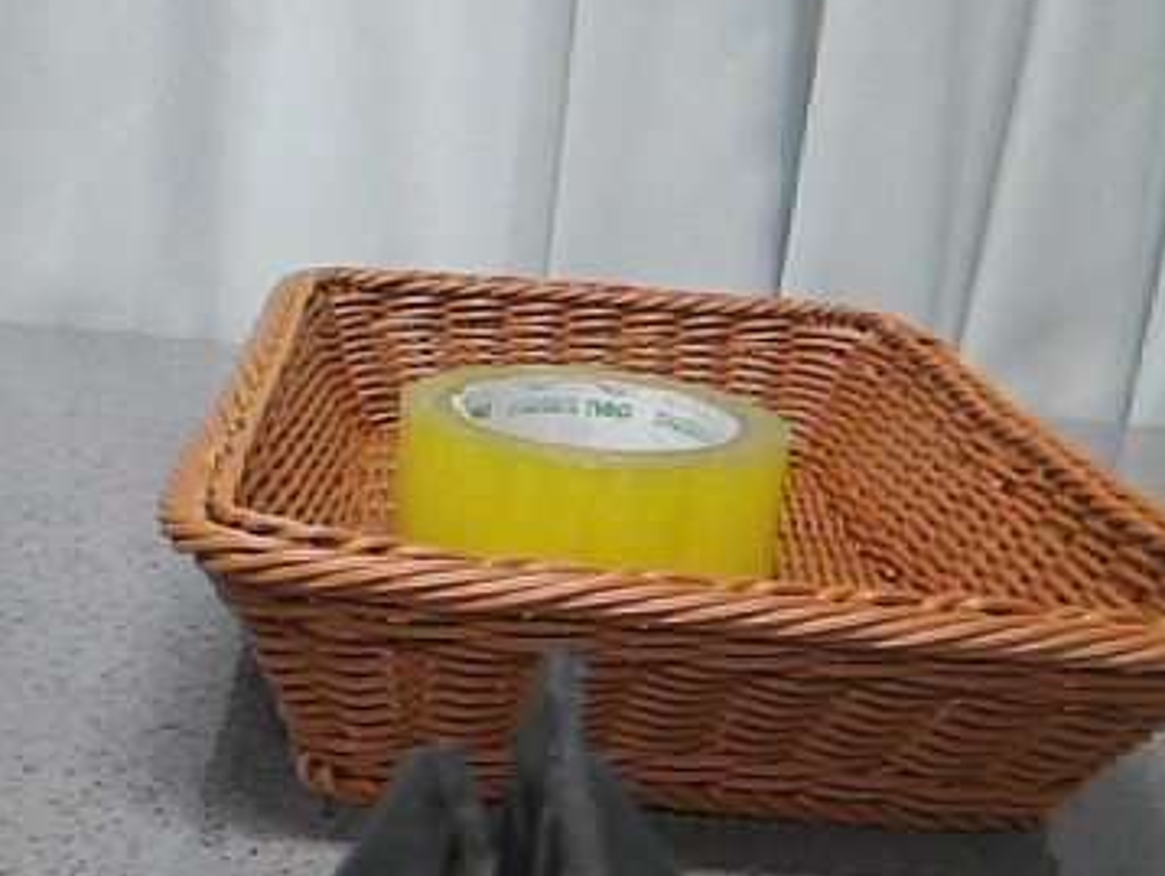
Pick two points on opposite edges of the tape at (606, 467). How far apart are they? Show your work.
Real span ≈ 10.4 cm
Opposite edges: (400, 447), (782, 482)
Span in the image = √((782 - 400)² + (482 - 447)²) = 384 px
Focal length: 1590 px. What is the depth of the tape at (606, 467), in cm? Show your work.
Distance = focal length × real span / span in the image = 1590 × 10.4 / 384 = 43.1 cm
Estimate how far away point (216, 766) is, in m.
0.365
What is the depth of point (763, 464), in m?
0.425
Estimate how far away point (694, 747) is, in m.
0.344
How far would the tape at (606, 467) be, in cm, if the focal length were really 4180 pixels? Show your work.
Distance = focal length × real span / span in the image = 4180 × 10.4 / 384 = 113.2 cm
